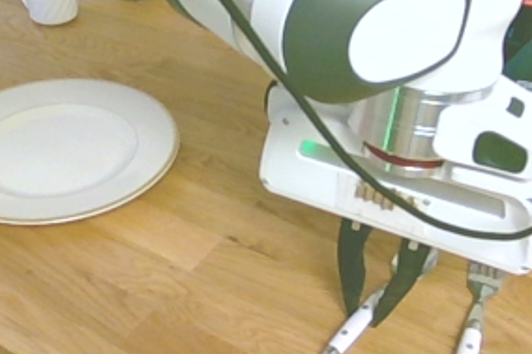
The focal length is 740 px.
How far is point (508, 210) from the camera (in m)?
0.457
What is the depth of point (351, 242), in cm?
53.7
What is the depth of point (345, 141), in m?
0.489
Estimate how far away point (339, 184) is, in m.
0.508
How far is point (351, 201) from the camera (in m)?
0.510
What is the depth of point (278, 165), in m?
0.527
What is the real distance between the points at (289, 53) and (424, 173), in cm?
17.1
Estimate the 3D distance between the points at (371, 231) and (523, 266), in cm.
10.8
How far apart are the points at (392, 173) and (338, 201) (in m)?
0.047
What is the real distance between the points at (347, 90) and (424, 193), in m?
0.150
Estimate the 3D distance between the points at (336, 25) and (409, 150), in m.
0.134
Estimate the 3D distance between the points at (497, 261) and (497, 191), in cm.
5.2
